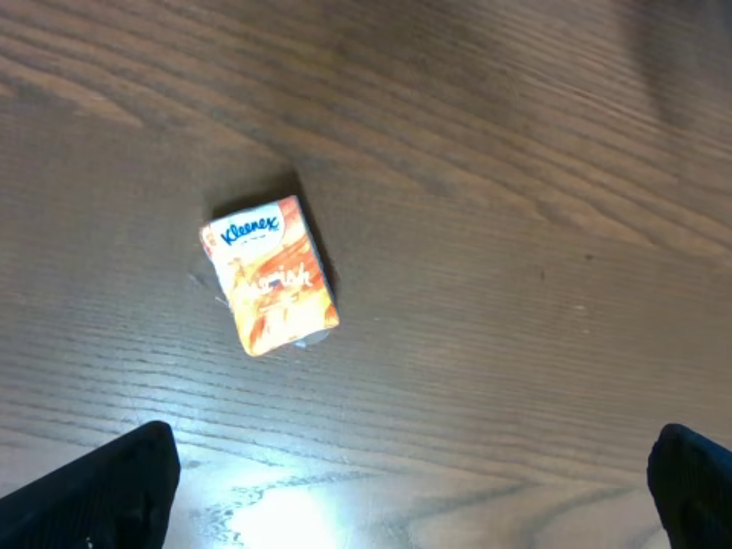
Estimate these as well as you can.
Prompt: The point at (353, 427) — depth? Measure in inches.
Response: 12.3 inches

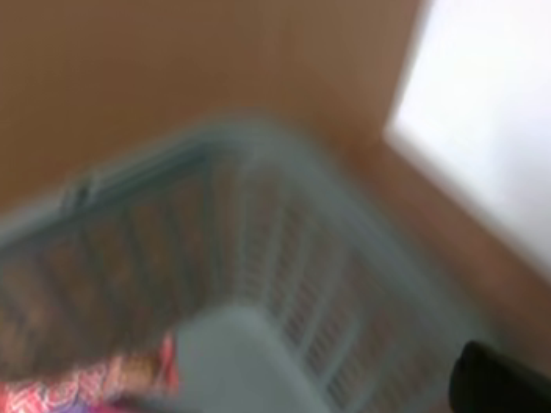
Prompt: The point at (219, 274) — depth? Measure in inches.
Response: 20.1 inches

